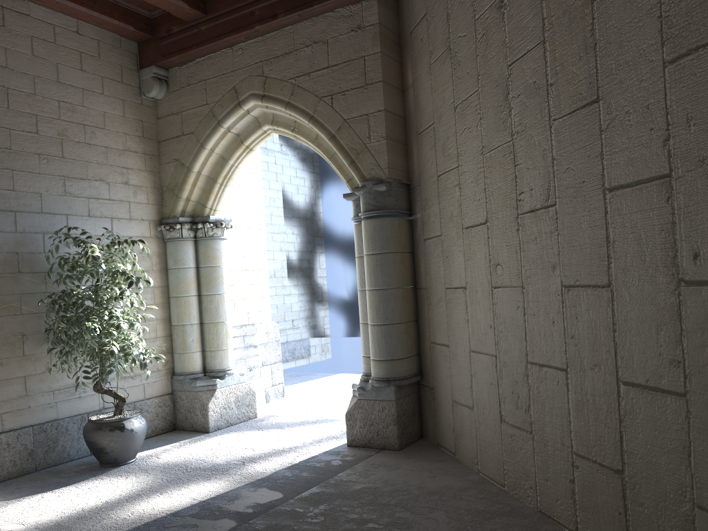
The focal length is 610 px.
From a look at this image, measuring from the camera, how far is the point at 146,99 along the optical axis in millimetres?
4971

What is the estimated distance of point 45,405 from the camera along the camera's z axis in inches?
162

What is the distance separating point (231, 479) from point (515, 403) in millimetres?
1723

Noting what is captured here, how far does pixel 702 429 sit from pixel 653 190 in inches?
29.4

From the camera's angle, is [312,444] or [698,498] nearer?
[698,498]

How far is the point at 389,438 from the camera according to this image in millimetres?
3993

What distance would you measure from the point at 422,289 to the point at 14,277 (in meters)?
2.67

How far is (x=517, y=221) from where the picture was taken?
2.80 meters

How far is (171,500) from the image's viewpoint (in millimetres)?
3275

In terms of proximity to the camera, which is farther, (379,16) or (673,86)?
(379,16)

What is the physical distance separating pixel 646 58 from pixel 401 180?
225cm

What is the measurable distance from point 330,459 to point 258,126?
99.6 inches

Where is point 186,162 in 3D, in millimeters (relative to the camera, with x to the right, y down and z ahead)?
(-1340, -1054, 4896)

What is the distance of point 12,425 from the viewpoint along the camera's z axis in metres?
3.93

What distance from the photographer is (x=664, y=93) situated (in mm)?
1879

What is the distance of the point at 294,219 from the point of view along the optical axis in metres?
6.67

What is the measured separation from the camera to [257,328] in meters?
5.96

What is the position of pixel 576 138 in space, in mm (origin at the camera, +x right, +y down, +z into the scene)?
(846, -591, 2331)

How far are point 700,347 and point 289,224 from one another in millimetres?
5284

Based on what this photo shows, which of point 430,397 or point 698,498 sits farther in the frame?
point 430,397

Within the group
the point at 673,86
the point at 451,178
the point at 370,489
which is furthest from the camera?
the point at 451,178

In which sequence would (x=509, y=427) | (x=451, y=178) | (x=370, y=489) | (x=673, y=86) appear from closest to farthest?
(x=673, y=86)
(x=509, y=427)
(x=370, y=489)
(x=451, y=178)

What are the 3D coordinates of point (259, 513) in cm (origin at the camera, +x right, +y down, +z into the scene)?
(-46, 108, 300)
